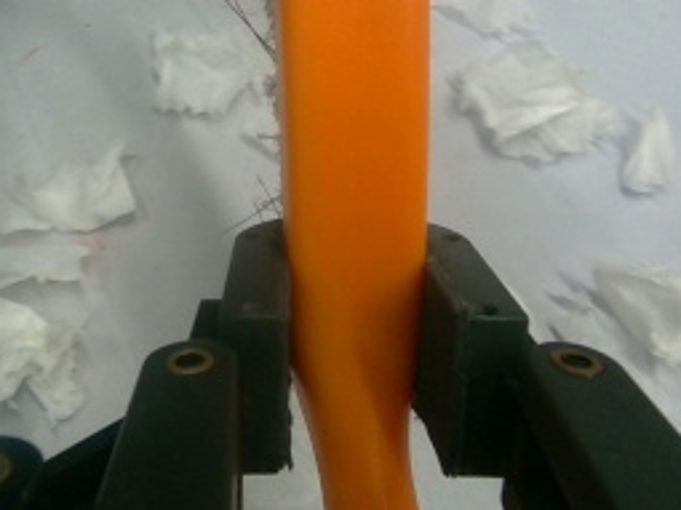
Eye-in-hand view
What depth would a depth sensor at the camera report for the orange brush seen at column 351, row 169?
8.5 cm
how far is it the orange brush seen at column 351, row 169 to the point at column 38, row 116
20.8 cm
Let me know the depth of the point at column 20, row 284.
20.3 cm
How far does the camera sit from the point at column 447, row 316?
8.2 cm
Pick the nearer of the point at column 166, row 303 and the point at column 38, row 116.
the point at column 166, row 303
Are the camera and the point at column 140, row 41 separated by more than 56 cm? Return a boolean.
false
